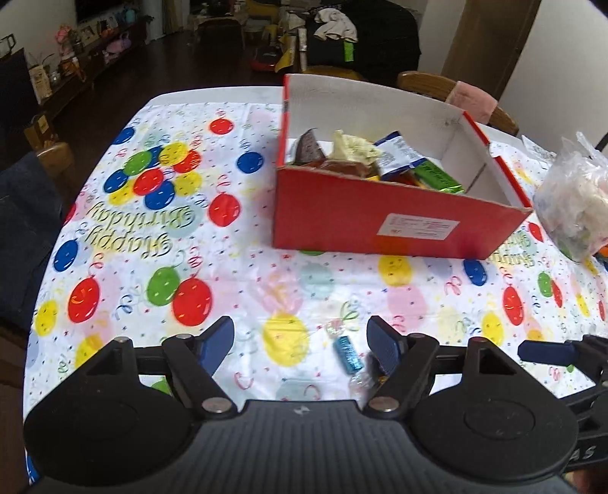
The red cardboard box at (x=380, y=213) lies at a distance from the spot at pixel (x=288, y=24) of about 2575 mm.
The photo places the red cardboard box at (x=380, y=213) at a depth of 245 mm.
From where the picture was taken, the blue wrapped candy at (x=348, y=353) is about 235 mm away.
A string stretched from the blue wrapped candy at (x=348, y=353) to the spot at pixel (x=472, y=258) would measure 213 mm.
Of the spot at pixel (x=208, y=86) and the spot at pixel (x=302, y=260), the lower depth value goes to the spot at pixel (x=302, y=260).
As far as I can tell, the spot at pixel (x=484, y=213) is 238 mm from the camera.
Measured in 3D, the distance from the spot at pixel (x=313, y=208) to the spot at pixel (x=247, y=127) is 256 mm.
Out of the spot at pixel (x=313, y=208) and the spot at pixel (x=472, y=258), the one further from the camera is the spot at pixel (x=472, y=258).
